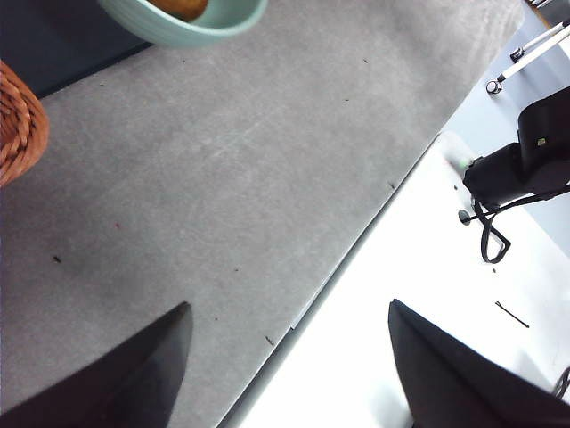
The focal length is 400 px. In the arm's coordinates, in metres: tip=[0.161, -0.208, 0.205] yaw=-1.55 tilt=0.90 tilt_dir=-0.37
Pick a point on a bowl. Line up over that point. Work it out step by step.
Bowl: at (240, 20)
Spot straight below the gripper: (174, 368)
Gap right in the image ≈ -0.001 m
Gap up in the image ≈ 0.217 m
Image right, in the arm's axes = (cos(yaw), sin(yaw)) = (cos(-1.55), sin(-1.55)) = (0.021, -1.000)
Image up, in the arm's axes = (-sin(yaw), cos(yaw)) = (1.000, 0.021)
Move = gap right · image right + gap up · image up = -0.001 · (0.021, -1.000) + 0.217 · (1.000, 0.021) = (0.217, 0.006) m
New position = tip + move = (0.161, -0.208) + (0.217, 0.006) = (0.378, -0.202) m
Length of the move = √(0.217² + 0.006²) = 0.217 m
Lined up to begin with (within 0.02 m)? 0.217 ≥ 0.02, so no
